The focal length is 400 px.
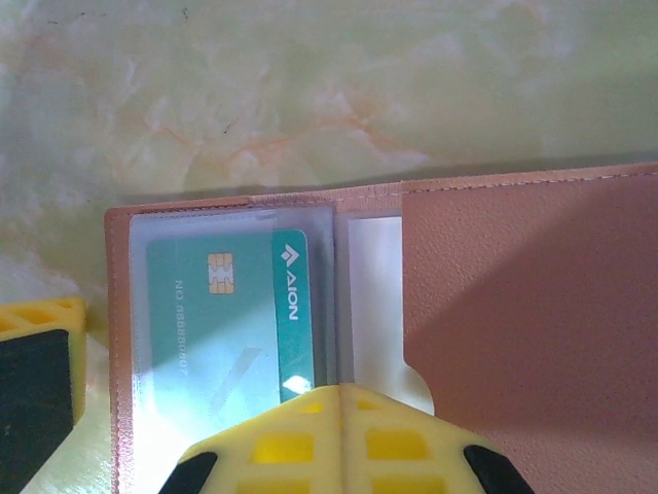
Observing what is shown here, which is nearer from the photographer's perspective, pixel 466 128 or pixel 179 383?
pixel 466 128

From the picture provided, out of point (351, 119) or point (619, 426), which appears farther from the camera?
point (351, 119)

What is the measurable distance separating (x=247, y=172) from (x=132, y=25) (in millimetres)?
73

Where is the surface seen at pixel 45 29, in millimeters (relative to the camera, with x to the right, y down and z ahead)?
(-112, -86, 156)

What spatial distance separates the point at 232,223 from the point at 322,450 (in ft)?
0.216

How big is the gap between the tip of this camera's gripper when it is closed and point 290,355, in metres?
0.019

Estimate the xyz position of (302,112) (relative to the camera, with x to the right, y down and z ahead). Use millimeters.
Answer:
(-8, -38, 111)

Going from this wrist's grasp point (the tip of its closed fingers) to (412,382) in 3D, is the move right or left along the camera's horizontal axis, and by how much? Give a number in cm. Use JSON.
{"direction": "right", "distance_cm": 1.8}

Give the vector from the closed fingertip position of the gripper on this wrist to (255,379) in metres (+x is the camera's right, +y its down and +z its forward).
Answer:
(-0.023, -0.001, 0.016)

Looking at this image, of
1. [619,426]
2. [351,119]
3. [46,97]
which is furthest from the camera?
[46,97]

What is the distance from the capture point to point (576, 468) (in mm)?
86

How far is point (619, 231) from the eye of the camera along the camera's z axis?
0.082m

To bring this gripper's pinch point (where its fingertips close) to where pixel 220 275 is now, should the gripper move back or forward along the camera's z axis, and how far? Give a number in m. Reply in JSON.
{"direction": "forward", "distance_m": 0.019}

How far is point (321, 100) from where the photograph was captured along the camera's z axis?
10.9 cm

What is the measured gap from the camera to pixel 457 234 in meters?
0.095

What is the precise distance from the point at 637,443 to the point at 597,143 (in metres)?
0.062

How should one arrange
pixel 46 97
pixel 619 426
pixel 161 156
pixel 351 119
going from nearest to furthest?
pixel 619 426 < pixel 351 119 < pixel 161 156 < pixel 46 97

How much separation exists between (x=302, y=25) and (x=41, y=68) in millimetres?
117

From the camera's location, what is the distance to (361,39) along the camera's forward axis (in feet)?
0.343

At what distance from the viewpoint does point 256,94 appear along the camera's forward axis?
117mm

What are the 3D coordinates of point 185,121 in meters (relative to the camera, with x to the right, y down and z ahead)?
(-0.047, -0.040, 0.128)

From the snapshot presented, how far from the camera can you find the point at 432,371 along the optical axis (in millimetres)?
97

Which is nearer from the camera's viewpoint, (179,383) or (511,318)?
(511,318)

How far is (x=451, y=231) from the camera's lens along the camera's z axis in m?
0.096

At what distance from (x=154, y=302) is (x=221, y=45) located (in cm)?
8.1

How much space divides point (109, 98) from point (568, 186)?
0.485 ft

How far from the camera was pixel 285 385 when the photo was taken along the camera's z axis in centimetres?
10.5
